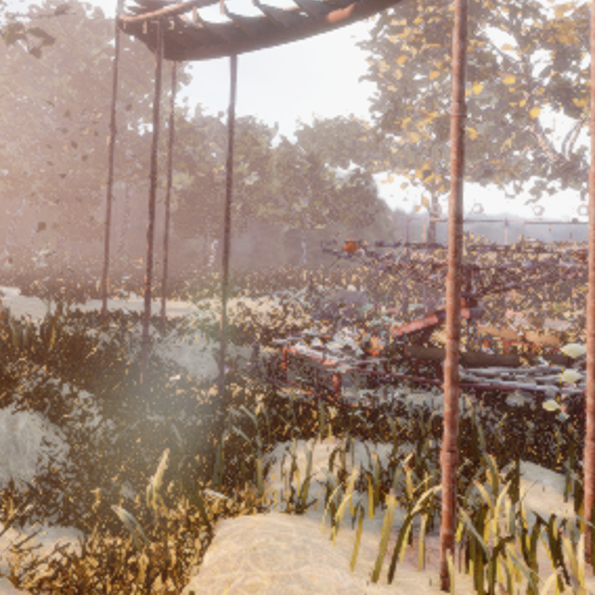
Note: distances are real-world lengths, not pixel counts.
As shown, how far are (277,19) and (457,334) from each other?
895cm

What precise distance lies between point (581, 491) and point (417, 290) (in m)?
45.5

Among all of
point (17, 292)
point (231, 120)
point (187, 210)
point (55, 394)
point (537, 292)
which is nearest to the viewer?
point (55, 394)

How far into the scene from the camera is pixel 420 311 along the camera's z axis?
149ft

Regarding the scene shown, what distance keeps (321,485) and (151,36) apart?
1270 cm

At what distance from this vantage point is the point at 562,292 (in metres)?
46.9

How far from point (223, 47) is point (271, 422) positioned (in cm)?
873

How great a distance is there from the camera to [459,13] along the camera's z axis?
7608 mm

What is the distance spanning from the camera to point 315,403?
17834 millimetres

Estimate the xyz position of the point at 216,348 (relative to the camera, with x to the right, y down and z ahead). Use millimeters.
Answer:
(-2729, 1548, 22477)

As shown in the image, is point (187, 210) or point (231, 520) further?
point (187, 210)

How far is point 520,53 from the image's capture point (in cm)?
4539

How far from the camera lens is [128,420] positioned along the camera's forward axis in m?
14.1

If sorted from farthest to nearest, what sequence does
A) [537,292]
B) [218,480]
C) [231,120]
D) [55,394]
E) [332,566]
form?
[537,292] → [231,120] → [55,394] → [218,480] → [332,566]

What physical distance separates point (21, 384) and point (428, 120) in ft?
139

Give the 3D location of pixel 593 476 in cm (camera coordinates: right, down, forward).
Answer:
(363, 213, 888)

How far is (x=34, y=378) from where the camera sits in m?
13.2

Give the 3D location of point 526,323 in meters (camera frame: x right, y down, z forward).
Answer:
(14.18, 1.29, 43.27)

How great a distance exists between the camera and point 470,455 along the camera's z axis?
13658 millimetres

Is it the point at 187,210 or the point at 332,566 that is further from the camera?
the point at 187,210

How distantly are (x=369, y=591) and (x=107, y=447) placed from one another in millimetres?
7097

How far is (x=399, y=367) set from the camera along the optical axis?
897 inches

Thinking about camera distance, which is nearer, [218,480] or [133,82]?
[218,480]
